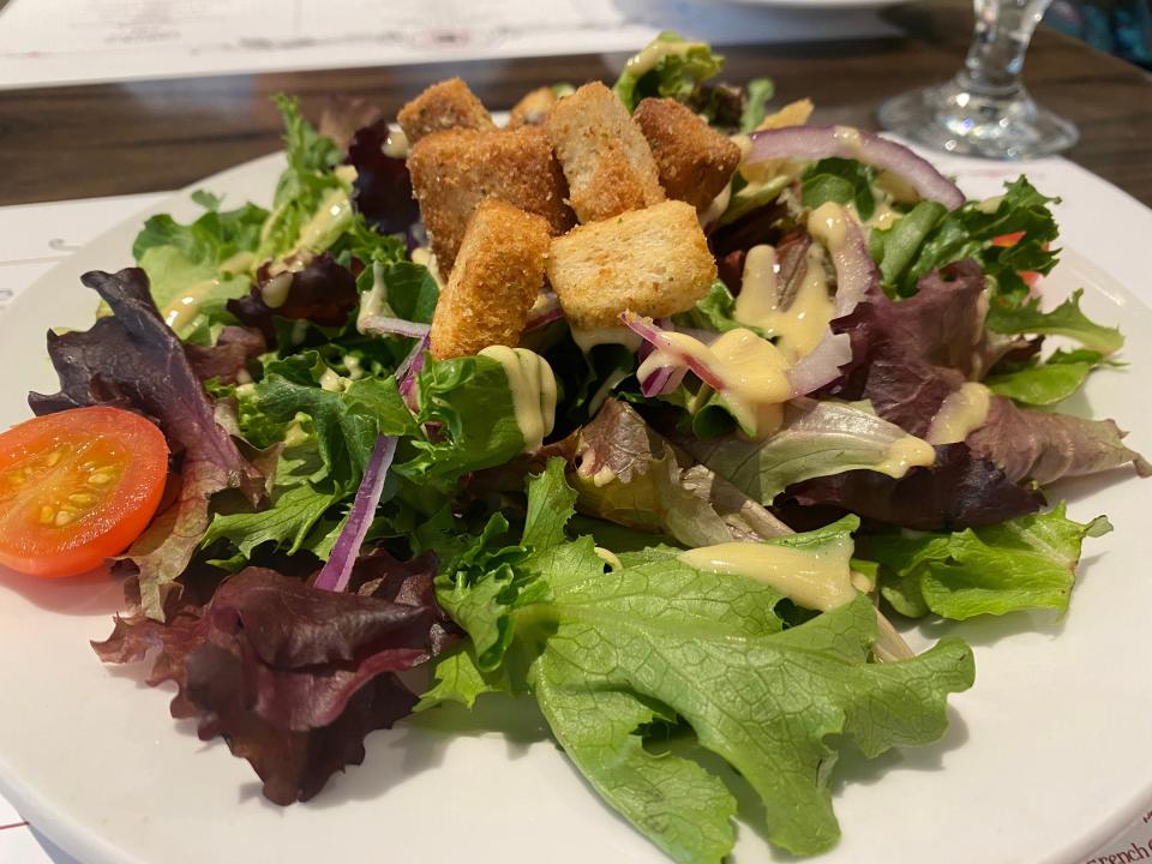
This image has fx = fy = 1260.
* **nearest to cam (the frilly lettuce at (984, 565)|the sliced red onion at (859, 153)):** the frilly lettuce
* **farther from viewpoint the glass base at (978, 123) vs the crouton at (631, 265):** the glass base
* **the purple lettuce leaf at (287, 669) depth estimate:** 8.5 inches
* **direct distance the purple lettuce leaf at (287, 669)–the glass base at (978, 123):** 15.3 inches
* **range to point (600, 689):** 8.6 inches
* **the sliced red onion at (859, 153)–the frilly lettuce at (984, 565) distance:** 4.7 inches
* **point (915, 505) depth (from camera):** 10.0 inches
* **distance between the crouton at (631, 265) and point (915, 505):** 2.9 inches
